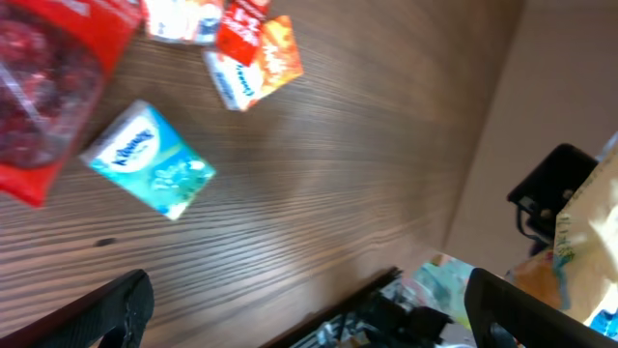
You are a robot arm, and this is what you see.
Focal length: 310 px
**Gripper needs to face the red packet at (40, 87). What's the shift across and up/down in centimeters? Leave out the unit. Count right and down as positive.**
-12, -5

**What lateral correction lines the TCP up with the small orange-red box at (257, 58) in centimeters? Leave out the unit. Use signs: + is right.**
-4

**How far would the fingers have to move in a straight line to touch the teal tissue pack at (150, 159) in centimeters? Leave out the unit.**
16

**In the wrist cam view, is the small orange-red box at (257, 58) up or down from where the gripper points, and by how much in centimeters? Leave out the unit. Count down as positive.**
-5

**What's the approach-axis offset to the small orange-red box at (257, 58) from the fingertips in centimeters? Leave out the unit.**
18

